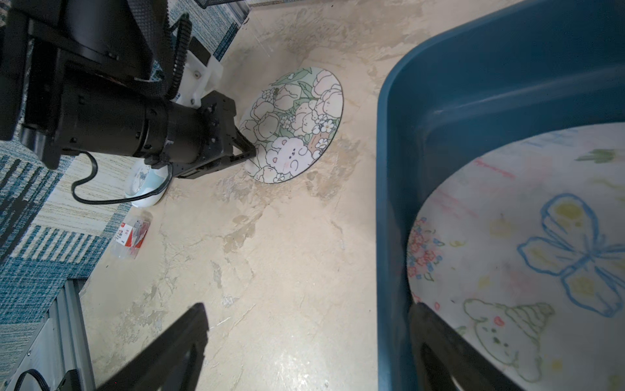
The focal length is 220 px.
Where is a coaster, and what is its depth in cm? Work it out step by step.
Pixel: (289, 123)
Endpoints: (249, 174), (332, 74)
Span in the image = sqrt((332 - 249)**2 + (174 - 74)**2) = 130 px
Real span ~ 18.0 cm
Depth = focal length * real span / span in the image = 220 * 18.0 / 130 = 30.5 cm
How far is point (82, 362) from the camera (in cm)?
37.3
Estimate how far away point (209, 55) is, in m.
0.269
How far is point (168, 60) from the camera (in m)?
0.175
